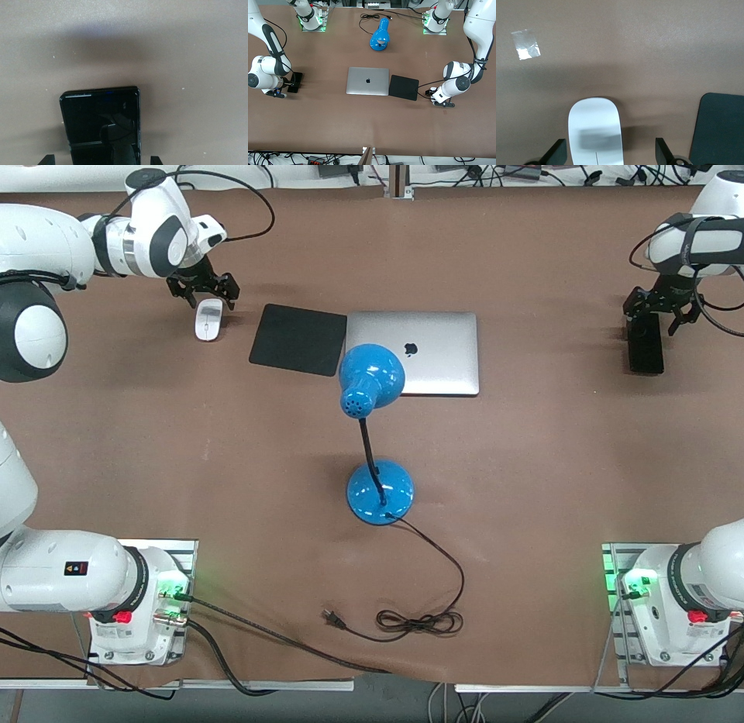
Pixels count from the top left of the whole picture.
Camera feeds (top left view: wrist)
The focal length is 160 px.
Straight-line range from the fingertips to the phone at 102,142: 18 millimetres.
